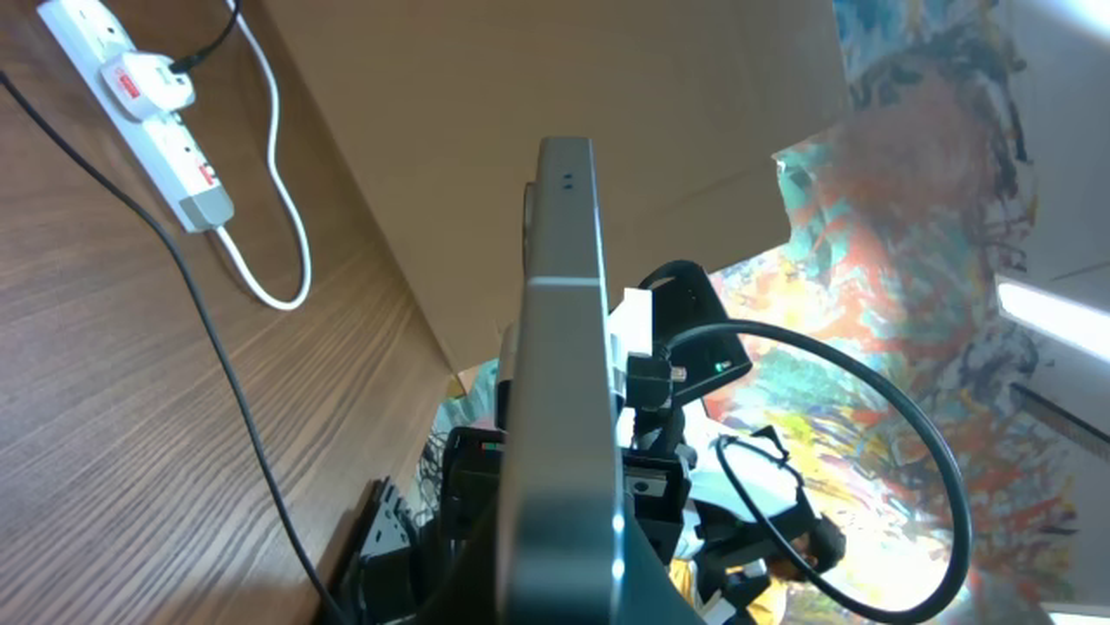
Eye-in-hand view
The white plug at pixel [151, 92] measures forty-seven millimetres across.
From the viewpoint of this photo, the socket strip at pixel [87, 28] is four hundred fifty millimetres away.
